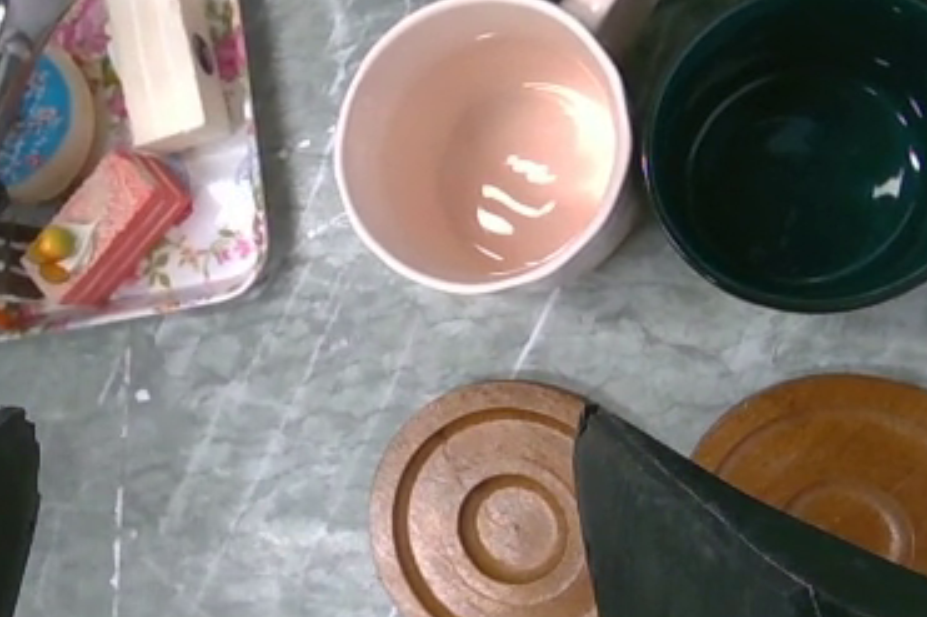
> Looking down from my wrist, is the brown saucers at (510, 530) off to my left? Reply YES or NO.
NO.
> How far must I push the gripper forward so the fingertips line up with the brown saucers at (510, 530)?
The brown saucers at (510, 530) is 0.089 meters ahead.
